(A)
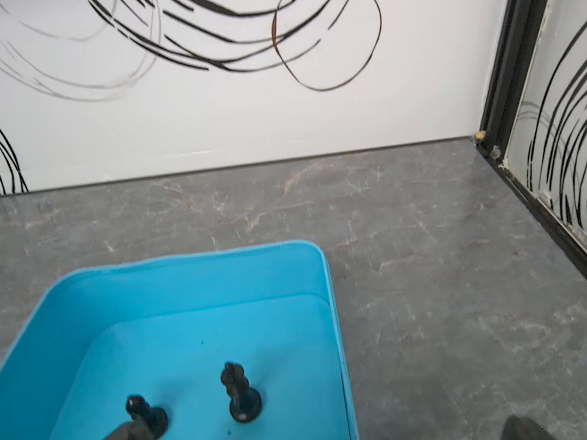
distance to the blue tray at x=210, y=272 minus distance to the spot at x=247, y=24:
-14.3 cm
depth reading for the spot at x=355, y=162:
43.4 cm
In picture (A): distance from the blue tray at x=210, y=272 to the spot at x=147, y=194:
20.8 cm
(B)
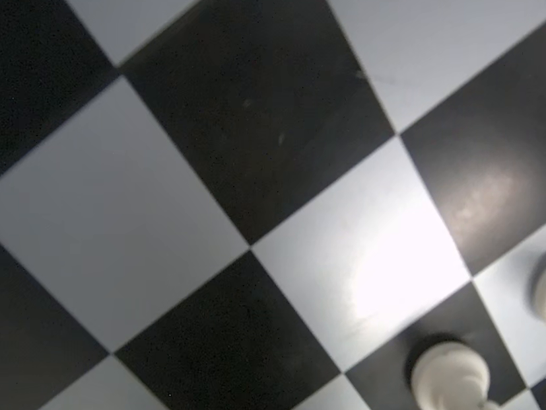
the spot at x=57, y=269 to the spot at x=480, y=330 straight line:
8.2 cm
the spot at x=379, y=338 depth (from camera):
8.6 cm
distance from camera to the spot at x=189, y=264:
8.0 cm
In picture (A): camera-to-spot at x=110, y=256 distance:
36.3 cm
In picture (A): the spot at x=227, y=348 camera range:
26.5 cm
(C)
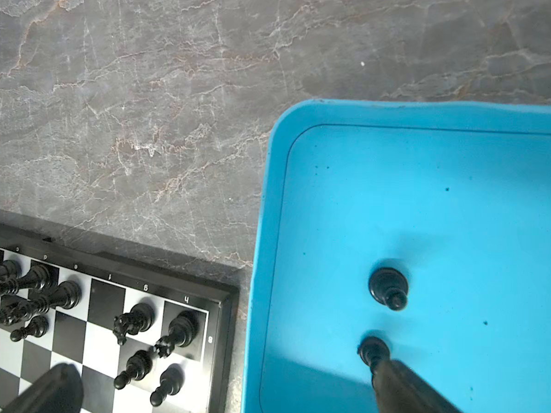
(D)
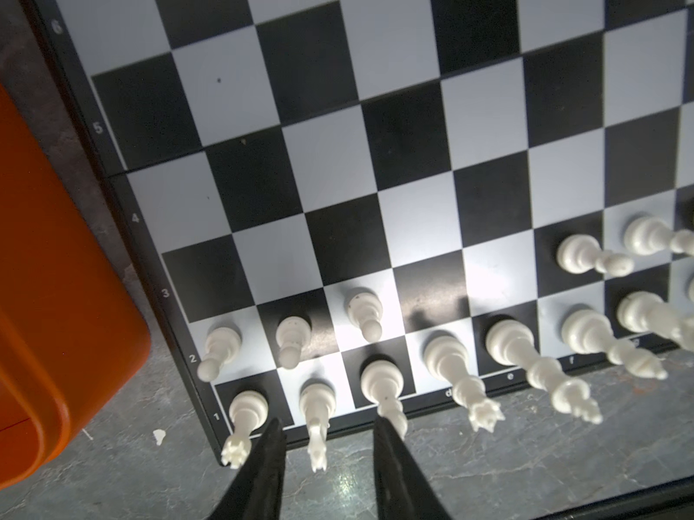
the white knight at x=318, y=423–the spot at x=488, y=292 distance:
9.3 cm
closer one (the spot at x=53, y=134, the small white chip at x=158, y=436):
the spot at x=53, y=134
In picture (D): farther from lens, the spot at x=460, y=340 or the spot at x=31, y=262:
the spot at x=460, y=340
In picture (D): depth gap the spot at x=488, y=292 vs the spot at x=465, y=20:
2.6 cm
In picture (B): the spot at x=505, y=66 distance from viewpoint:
7.7 cm
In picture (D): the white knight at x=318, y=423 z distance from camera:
11.8 cm
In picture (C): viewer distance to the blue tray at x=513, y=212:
17.6 cm
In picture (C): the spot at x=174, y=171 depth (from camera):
21.5 cm
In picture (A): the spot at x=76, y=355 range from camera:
27.0 cm
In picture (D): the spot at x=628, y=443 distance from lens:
19.1 cm
